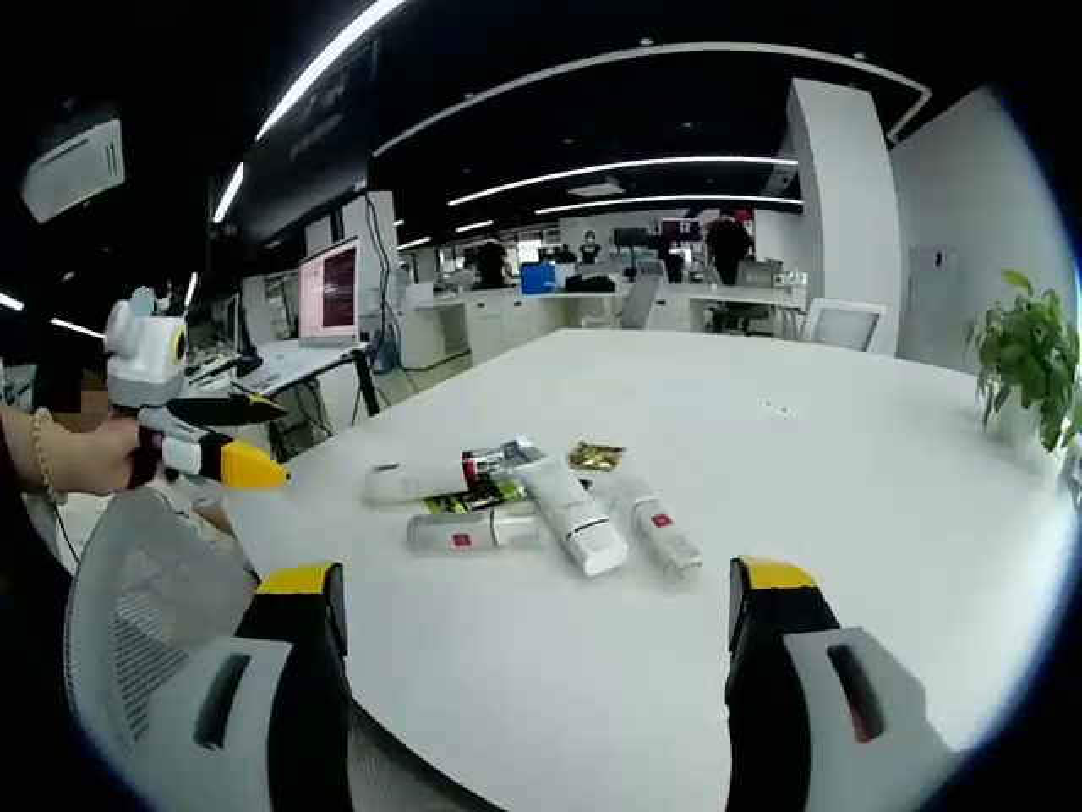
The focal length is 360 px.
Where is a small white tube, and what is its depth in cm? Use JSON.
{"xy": [577, 516], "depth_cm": 29.9}
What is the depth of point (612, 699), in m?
0.164
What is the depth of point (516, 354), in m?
1.012
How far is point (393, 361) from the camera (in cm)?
396.6
